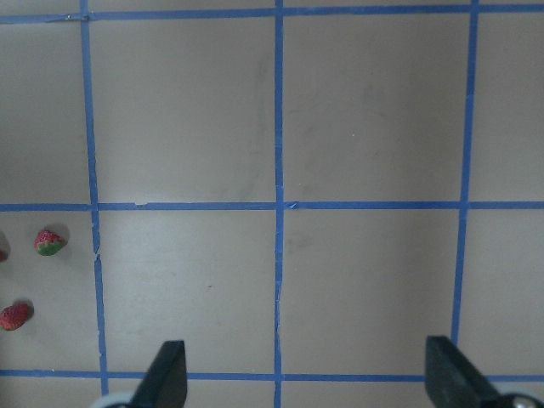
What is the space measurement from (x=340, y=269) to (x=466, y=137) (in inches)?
9.07

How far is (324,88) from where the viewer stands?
19.30 inches

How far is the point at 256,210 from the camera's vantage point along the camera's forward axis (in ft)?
1.683

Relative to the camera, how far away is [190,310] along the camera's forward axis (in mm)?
533

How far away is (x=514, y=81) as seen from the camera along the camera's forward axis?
48.2 centimetres

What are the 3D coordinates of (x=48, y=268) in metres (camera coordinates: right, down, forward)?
(-0.304, 0.085, 0.531)

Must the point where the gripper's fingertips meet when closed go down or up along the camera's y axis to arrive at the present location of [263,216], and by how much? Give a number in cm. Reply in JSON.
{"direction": "up", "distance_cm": 4.3}

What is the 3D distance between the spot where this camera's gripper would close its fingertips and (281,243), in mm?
358

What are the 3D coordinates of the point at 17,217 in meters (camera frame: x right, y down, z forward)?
(-0.340, 0.016, 0.523)

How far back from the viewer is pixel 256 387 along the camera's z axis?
54.6cm

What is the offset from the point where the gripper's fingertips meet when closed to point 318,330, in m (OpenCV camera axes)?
(0.049, 0.111, 0.372)

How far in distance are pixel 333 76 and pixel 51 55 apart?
0.355 meters

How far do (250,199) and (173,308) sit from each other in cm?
18.2

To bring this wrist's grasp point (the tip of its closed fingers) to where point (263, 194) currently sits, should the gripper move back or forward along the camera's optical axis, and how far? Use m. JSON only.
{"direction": "forward", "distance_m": 0.349}

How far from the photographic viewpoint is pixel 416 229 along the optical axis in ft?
1.675

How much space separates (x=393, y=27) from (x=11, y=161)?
1.684 feet

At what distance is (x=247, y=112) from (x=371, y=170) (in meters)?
0.172

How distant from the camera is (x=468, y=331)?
52.6 centimetres

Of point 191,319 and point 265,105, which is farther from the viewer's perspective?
point 191,319

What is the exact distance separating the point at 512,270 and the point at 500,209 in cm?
8.4

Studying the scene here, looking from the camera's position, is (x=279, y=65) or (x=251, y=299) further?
(x=251, y=299)

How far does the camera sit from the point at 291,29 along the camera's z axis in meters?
0.482

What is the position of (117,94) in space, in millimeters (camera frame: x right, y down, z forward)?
(-196, -140, 498)

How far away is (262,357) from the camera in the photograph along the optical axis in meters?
0.539
